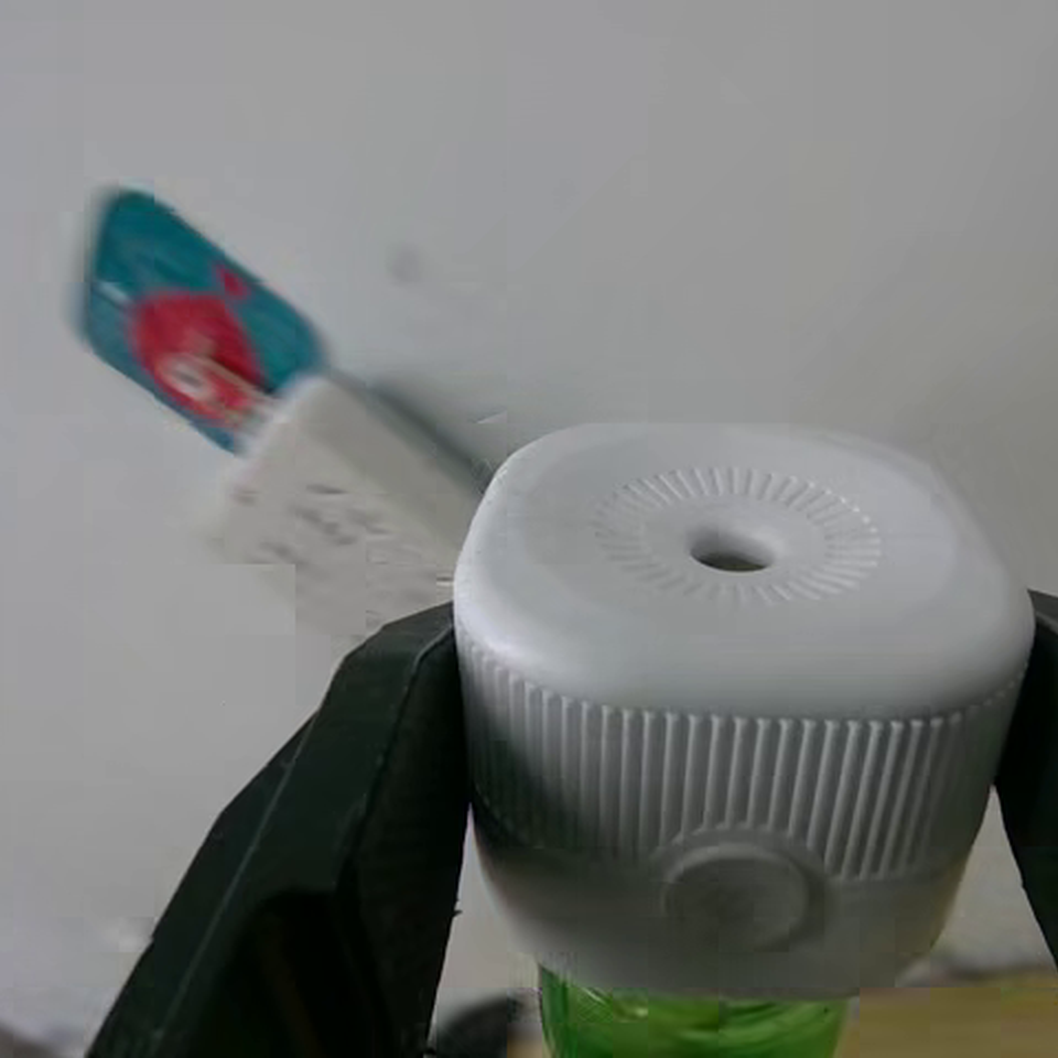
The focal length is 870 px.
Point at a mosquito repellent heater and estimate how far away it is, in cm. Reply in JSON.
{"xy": [741, 684], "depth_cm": 6.8}
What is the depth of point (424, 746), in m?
0.075
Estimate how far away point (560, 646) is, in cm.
7.0
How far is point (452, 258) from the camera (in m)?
0.224
